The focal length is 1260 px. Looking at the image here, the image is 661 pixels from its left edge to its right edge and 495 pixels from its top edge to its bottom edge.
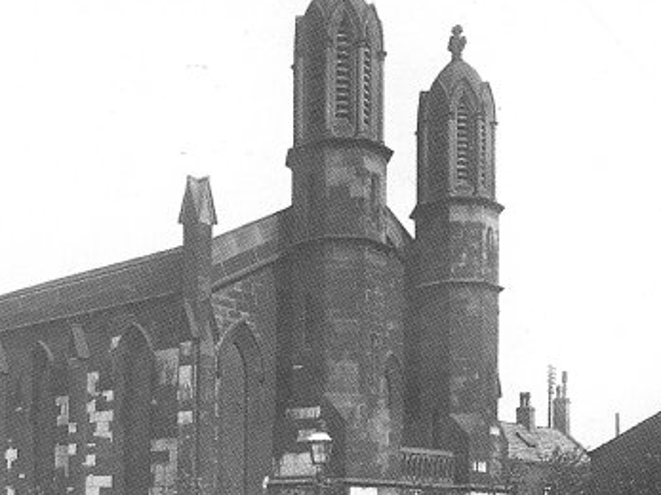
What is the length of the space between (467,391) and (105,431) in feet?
37.2

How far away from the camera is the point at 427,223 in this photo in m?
40.8

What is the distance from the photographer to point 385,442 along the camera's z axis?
3548cm

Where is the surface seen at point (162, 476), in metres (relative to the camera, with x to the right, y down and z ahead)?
(-4.75, 6.52, 35.46)

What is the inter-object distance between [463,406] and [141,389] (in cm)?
1009

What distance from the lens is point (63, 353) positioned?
137 ft

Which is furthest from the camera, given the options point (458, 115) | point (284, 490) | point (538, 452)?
point (538, 452)

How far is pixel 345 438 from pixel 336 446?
334 millimetres

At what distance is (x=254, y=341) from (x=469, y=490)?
8.08 metres

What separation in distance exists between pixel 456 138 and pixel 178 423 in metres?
13.2

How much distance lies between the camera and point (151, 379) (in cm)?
3732

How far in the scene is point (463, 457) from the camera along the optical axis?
3908 centimetres

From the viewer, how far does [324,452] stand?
24280mm

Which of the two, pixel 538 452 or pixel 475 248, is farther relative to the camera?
pixel 538 452

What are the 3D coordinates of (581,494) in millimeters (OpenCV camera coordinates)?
(9579, 9416, 48526)

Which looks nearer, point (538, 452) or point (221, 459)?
point (221, 459)

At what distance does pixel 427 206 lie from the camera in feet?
133

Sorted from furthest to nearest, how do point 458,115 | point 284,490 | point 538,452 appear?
point 538,452 > point 458,115 > point 284,490

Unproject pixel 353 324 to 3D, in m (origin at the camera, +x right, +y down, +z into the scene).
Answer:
(0.64, 2.17, 35.49)

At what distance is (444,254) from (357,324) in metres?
5.86

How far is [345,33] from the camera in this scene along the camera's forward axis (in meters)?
36.6

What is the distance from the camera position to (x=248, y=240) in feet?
120

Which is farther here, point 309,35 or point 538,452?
point 538,452
